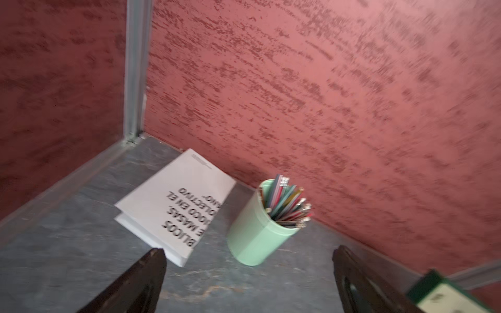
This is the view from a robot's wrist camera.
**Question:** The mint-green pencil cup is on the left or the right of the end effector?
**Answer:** Right.

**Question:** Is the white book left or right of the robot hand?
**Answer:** Left.

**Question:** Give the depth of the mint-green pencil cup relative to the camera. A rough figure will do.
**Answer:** About 33 cm.

